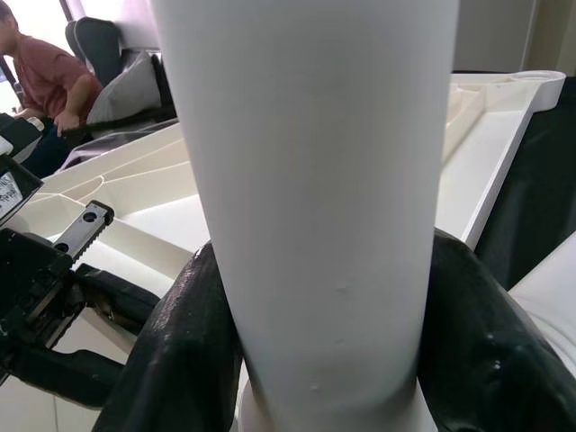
Is the point at (x=543, y=181) further away from the camera than the point at (x=345, y=249)?
(A) Yes (B) No
A

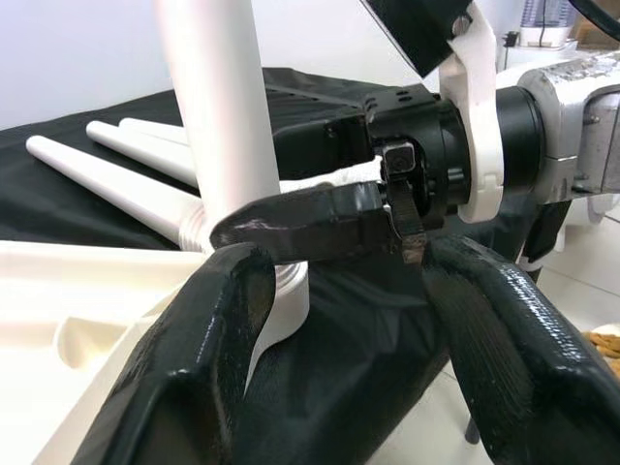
Is the point at (x=43, y=232) further away from the camera than the leg at (x=212, y=108)?
(A) Yes (B) No
A

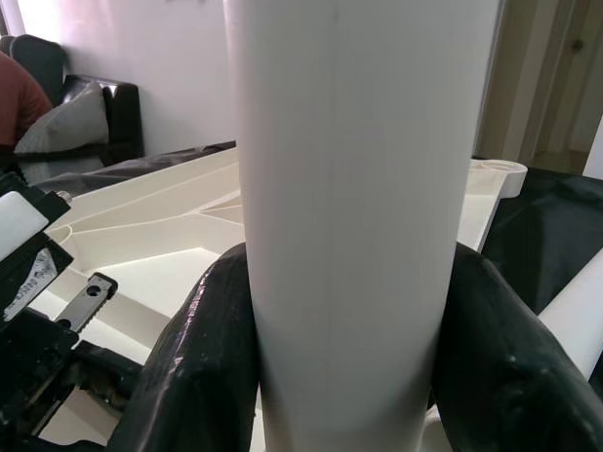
Is the point at (x=285, y=403) further away from the camera than the point at (x=110, y=364)?
(A) No (B) Yes
A

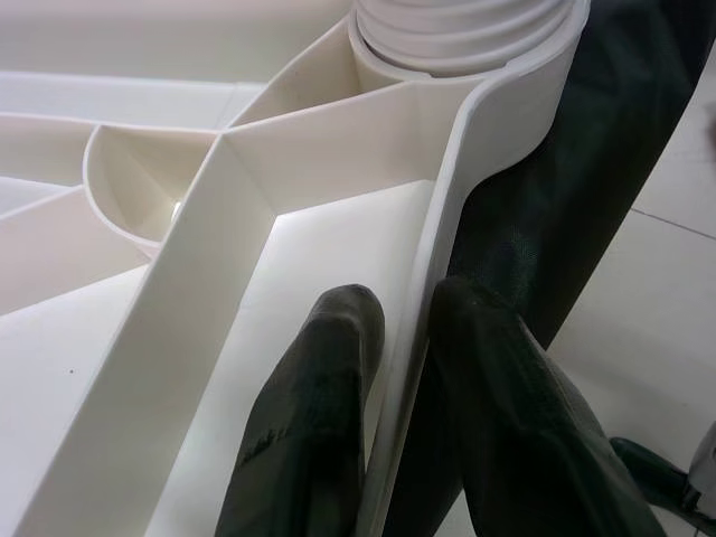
Is the point at (x=153, y=288) further away from the camera than the point at (x=66, y=316)?
(A) No (B) Yes
A

